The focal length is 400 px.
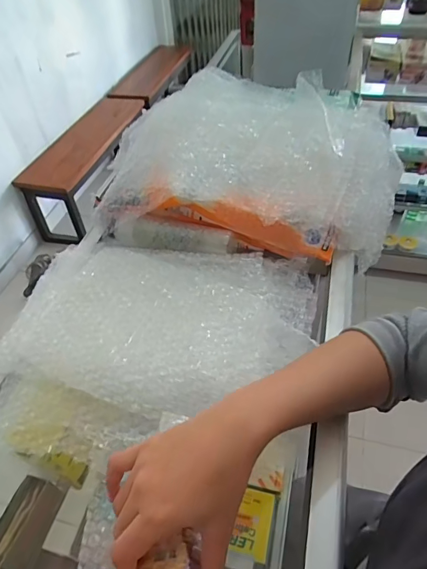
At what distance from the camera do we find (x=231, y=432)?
296 millimetres

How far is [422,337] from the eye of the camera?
0.37m

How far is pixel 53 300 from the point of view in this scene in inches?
19.52

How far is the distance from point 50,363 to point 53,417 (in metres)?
0.06

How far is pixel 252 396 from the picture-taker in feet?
1.04

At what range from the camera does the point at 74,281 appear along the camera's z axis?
517 millimetres

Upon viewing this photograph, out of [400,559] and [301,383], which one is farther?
[301,383]

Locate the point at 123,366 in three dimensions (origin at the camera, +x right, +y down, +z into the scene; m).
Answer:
(-0.095, 0.086, 0.424)

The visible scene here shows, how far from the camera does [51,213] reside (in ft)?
6.92

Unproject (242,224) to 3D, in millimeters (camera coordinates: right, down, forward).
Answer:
(38, -79, 527)

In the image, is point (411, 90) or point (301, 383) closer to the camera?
point (301, 383)

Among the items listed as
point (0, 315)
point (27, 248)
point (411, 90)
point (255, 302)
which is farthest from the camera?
point (27, 248)

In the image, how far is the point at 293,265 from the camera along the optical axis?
1.724 ft

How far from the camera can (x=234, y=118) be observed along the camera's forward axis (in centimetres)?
61.4

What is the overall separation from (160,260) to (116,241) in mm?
90

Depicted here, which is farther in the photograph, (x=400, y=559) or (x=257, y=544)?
(x=257, y=544)

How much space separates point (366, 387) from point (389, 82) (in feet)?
4.98

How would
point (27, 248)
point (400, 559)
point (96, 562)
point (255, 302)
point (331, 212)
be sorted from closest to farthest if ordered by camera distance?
1. point (400, 559)
2. point (96, 562)
3. point (255, 302)
4. point (331, 212)
5. point (27, 248)

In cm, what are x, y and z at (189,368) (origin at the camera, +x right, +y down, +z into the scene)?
(-2.5, 8.5, 41.1)

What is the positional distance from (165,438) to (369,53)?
1483mm

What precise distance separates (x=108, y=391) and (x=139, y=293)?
13.4 centimetres

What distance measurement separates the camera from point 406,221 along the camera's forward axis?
193.9cm

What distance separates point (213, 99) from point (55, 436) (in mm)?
542
